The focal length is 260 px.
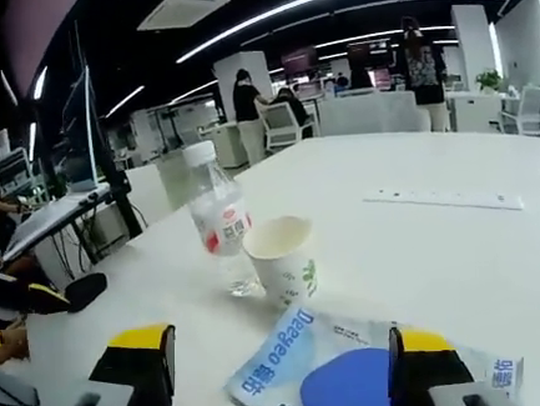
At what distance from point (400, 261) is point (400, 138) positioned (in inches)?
27.09

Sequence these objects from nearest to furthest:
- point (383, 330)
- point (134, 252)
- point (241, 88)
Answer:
point (383, 330)
point (134, 252)
point (241, 88)

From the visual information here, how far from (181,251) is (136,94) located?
5.340m

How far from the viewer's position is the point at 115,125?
4.543 meters

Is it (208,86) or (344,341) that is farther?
(208,86)

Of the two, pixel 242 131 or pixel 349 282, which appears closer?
pixel 349 282

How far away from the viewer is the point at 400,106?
3.128 ft

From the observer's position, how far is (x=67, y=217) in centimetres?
38.1

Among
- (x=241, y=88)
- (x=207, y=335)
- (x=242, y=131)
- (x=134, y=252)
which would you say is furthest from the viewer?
(x=242, y=131)

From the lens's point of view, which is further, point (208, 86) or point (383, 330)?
point (208, 86)

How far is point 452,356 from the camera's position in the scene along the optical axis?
0.212 feet

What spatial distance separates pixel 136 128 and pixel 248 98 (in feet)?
9.021

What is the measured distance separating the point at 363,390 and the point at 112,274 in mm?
463

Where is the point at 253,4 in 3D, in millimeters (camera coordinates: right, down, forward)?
(-276, -3045, 3175)

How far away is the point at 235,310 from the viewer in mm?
276

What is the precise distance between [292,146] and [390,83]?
2516 mm

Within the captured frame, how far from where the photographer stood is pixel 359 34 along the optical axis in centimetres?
417.7

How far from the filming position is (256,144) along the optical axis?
3.546 m

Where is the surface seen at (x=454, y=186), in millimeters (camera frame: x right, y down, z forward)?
(342, -34, 400)

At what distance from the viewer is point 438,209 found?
352mm

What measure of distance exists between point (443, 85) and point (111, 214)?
340.7cm

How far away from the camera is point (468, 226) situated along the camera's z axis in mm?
288

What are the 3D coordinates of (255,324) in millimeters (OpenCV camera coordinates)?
(-16, 124, 249)
